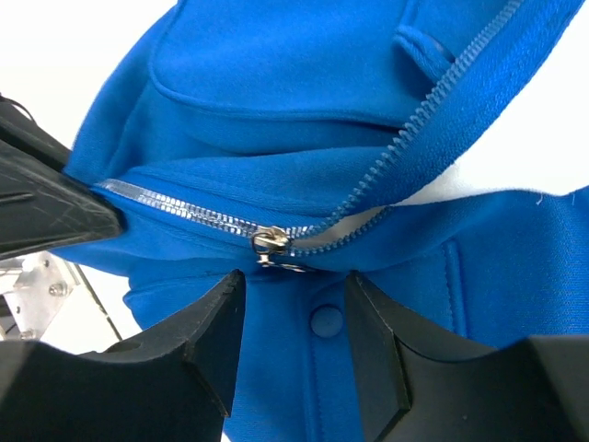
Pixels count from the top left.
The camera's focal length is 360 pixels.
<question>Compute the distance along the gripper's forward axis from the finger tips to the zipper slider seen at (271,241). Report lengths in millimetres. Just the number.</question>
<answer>9</answer>
